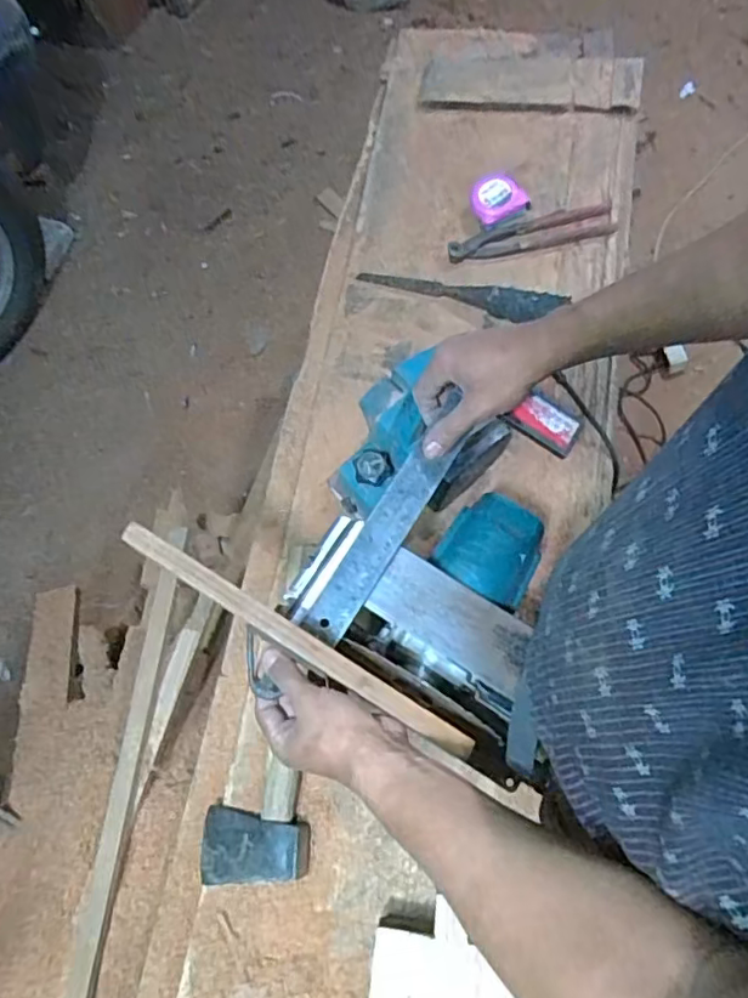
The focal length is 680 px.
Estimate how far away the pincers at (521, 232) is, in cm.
93.0
